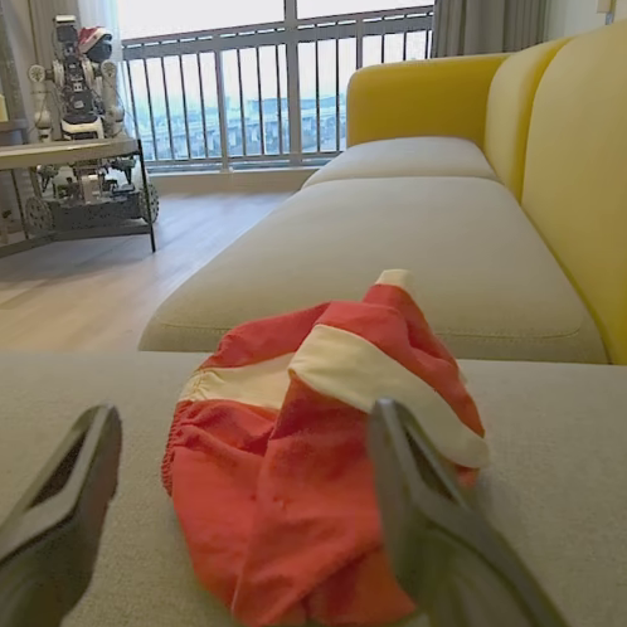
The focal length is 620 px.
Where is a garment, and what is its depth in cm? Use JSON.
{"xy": [265, 465], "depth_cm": 27.0}
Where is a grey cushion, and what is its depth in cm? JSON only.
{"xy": [443, 228], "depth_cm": 106.7}
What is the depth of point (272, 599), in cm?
23.6
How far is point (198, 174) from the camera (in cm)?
421.1
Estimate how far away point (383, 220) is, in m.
1.153
